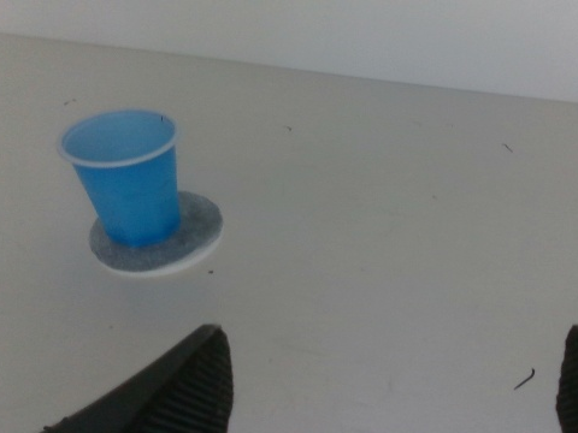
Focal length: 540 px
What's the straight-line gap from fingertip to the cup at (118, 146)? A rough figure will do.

Roughly 33 cm

